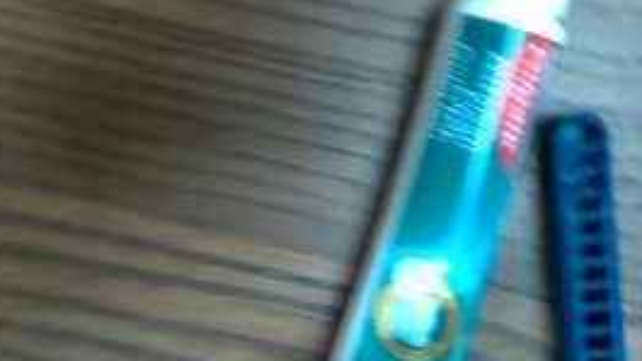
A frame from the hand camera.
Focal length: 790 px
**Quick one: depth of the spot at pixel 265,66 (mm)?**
160 millimetres

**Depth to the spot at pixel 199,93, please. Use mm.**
161 millimetres

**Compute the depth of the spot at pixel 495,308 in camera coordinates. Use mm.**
163 millimetres

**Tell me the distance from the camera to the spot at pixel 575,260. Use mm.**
154 millimetres

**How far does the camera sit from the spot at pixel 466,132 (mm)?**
141 millimetres

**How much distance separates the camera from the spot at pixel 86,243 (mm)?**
162 millimetres

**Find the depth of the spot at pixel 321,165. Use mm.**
162 millimetres

